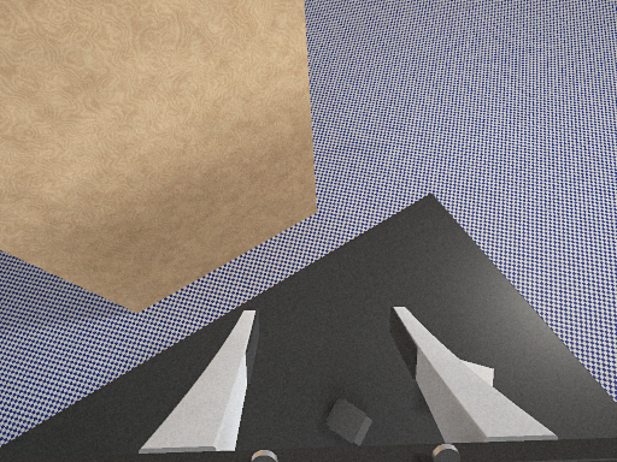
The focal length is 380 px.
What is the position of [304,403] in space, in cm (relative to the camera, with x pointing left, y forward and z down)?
(0.5, 40.1, 18.5)

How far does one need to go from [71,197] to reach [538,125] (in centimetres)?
139.7

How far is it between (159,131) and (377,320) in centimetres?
45.7

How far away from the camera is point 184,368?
16.61 inches

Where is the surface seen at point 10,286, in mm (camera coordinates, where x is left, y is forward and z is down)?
(908, 1143, 171)

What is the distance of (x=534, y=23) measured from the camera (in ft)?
4.928

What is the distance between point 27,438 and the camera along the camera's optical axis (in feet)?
1.313

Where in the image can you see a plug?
(348, 421)

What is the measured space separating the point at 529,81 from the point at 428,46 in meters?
0.396

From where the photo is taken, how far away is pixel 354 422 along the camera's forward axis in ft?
1.252

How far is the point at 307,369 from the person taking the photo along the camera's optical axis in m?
0.415

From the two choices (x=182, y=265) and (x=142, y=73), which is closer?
(x=142, y=73)

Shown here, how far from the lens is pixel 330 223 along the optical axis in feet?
3.871

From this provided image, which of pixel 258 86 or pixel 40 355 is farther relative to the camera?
pixel 40 355

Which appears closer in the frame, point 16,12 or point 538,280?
point 16,12

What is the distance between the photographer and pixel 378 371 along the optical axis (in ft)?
1.349

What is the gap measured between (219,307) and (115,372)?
1.063 ft

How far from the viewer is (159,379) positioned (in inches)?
16.48
